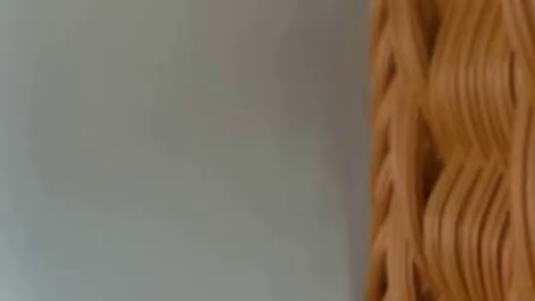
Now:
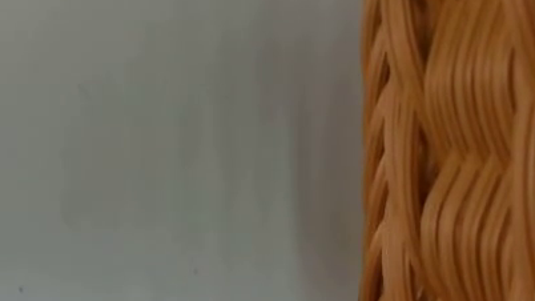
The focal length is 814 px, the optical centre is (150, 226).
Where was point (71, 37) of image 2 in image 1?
out of view
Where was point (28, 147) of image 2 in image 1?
out of view
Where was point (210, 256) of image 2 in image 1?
out of view
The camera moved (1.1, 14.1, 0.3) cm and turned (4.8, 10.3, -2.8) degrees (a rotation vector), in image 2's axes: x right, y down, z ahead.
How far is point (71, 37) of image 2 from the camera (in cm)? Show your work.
In image 1: out of view, so can't triangulate
Depth ≈ 19.1 cm
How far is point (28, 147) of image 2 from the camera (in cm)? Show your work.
In image 1: out of view, so can't triangulate
Depth ≈ 19.0 cm
